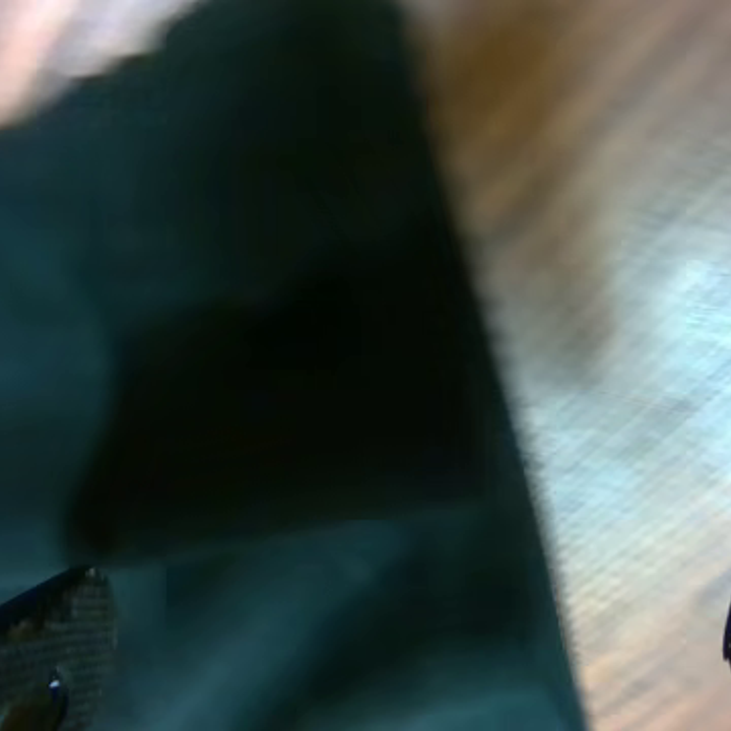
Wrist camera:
Measured at the fingertips, my distance to the grey garment at pixel x=135, y=368 is 70 mm.
